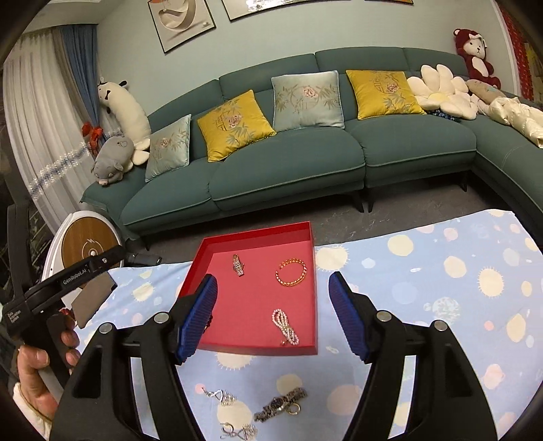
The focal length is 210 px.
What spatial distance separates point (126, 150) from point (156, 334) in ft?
5.176

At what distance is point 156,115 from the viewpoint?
4.662 feet

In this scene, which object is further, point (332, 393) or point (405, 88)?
point (405, 88)

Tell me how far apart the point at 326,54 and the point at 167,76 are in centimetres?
127.7

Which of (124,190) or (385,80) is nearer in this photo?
(385,80)

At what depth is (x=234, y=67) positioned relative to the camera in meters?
1.247

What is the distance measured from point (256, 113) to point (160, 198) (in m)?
0.754

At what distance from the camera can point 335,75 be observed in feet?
3.316

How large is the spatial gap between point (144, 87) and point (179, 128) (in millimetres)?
753

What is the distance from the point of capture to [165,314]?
0.075m

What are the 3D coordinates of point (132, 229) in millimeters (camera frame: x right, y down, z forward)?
(-899, 59, 1136)

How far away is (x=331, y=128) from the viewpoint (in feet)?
3.299

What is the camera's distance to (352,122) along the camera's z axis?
3.327ft

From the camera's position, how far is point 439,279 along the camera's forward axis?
0.830 ft

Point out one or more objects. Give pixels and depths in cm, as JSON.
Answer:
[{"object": "red tray", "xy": [307, 234], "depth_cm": 41.9}]

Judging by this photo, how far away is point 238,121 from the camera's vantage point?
1.137m

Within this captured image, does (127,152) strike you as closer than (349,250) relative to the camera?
No

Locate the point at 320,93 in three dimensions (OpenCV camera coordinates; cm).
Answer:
(27.4, -71.8, 101.0)
